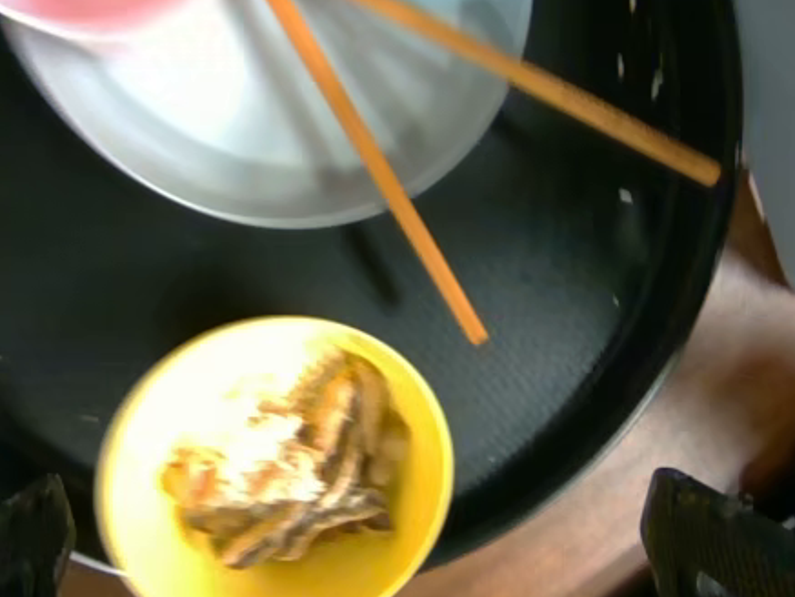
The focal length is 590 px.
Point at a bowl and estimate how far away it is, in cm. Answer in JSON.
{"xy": [326, 586], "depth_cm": 22.1}
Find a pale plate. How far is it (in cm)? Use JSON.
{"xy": [191, 104], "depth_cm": 22.0}
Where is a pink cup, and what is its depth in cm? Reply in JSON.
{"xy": [88, 2], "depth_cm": 13.4}
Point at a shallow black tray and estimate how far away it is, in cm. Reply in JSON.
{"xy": [15, 275], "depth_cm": 21.7}
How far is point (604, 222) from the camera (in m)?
0.271
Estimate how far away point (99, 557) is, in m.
0.222
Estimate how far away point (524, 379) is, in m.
0.274
